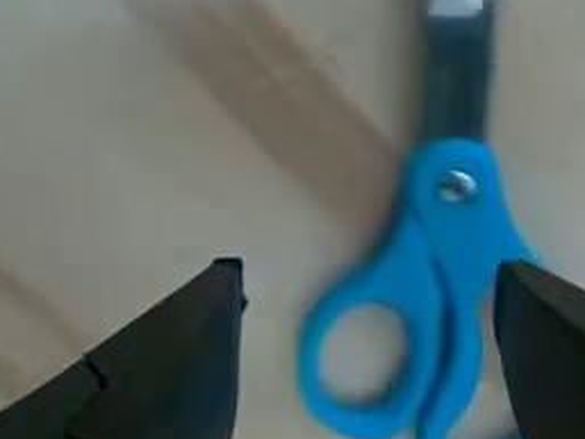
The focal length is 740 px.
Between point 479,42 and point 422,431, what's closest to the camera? point 479,42
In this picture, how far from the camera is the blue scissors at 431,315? 14.9 centimetres
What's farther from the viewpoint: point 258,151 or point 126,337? point 258,151
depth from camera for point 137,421 6.4 centimetres
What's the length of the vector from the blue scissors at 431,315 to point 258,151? 4.7 centimetres
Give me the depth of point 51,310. 15.5 centimetres
